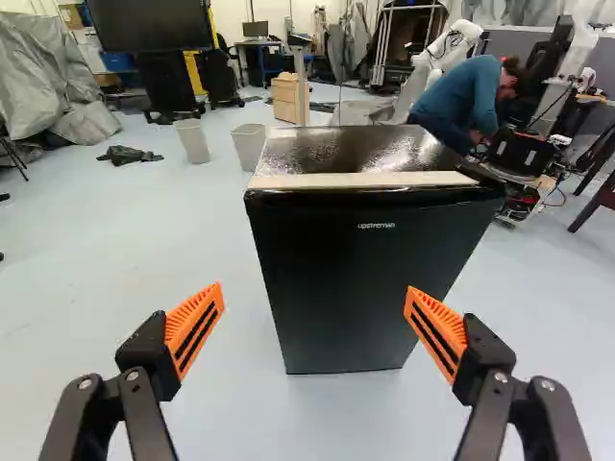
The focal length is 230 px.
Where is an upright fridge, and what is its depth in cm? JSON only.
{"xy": [370, 279], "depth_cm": 52.5}
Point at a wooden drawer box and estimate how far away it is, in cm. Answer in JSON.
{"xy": [289, 101], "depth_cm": 326.0}
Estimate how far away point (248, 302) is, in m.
1.128
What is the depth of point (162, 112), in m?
3.700
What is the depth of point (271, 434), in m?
0.739
